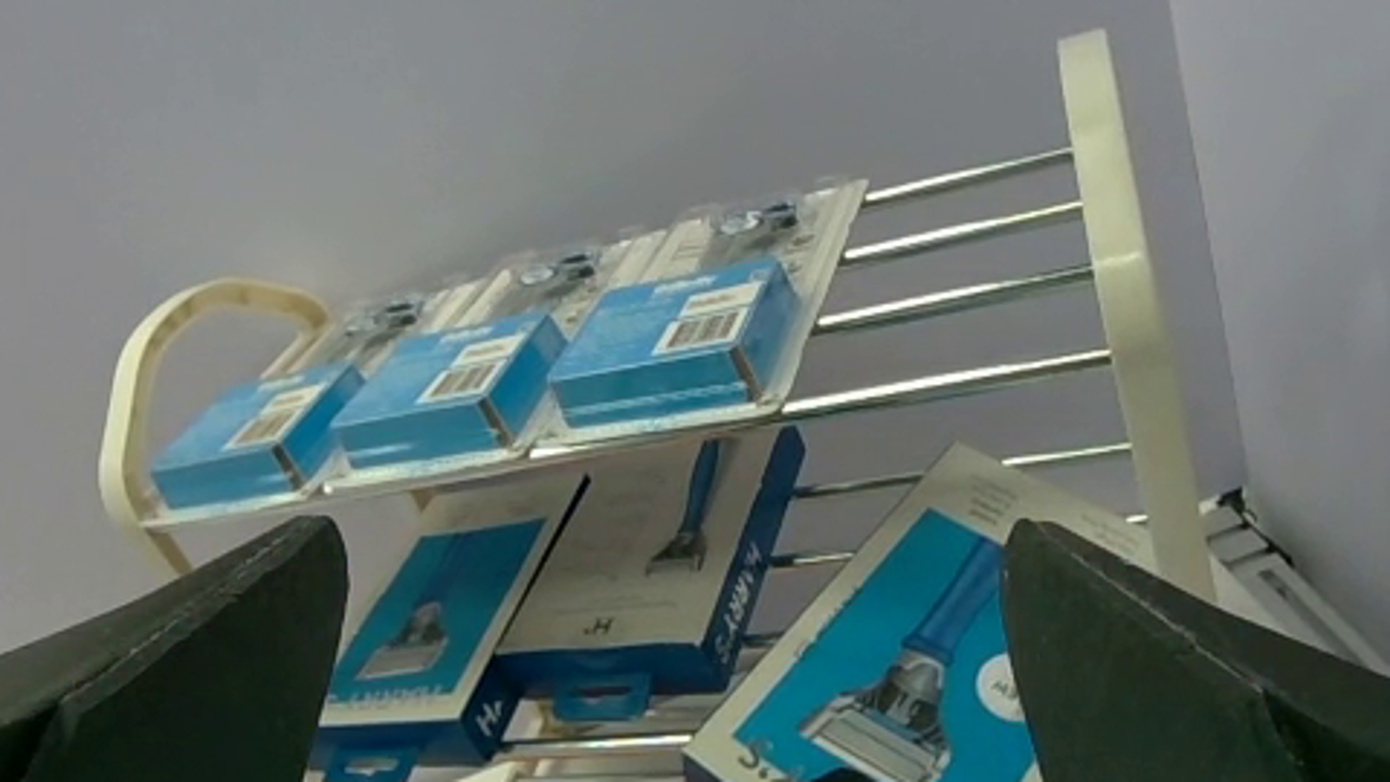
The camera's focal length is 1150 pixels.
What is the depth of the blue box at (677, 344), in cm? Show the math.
Physical size ≈ 9.3 cm
Opposite edges: (551, 370), (792, 322)
Apparent size = √((792 − 551)² + (370 − 322)²) = 246 px
Distance from the camera = focal length × physical size / apparent size = 1150 × 9.3 / 246 = 43.5 cm
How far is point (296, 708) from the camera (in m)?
0.132
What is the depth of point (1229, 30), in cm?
59.9
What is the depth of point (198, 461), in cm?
49.4
